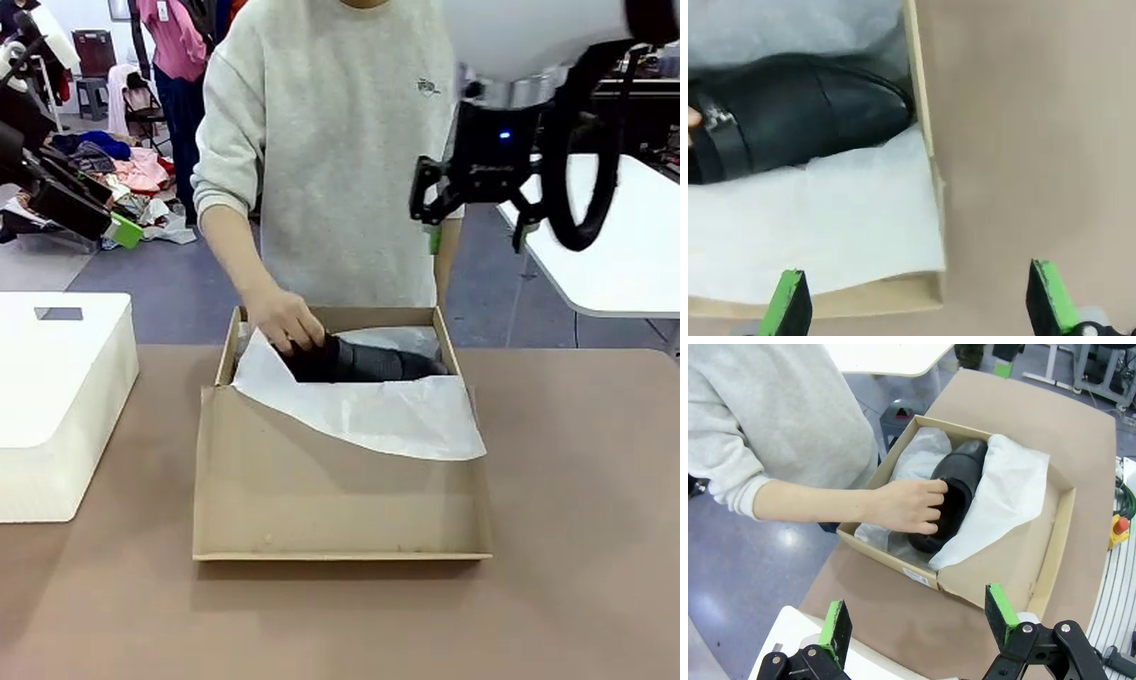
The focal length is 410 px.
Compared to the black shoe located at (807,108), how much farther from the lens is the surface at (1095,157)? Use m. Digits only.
0.147

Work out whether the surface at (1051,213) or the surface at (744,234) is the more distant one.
surface at (1051,213)

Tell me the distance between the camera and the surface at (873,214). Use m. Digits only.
0.372

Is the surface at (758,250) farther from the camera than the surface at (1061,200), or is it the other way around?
surface at (1061,200)

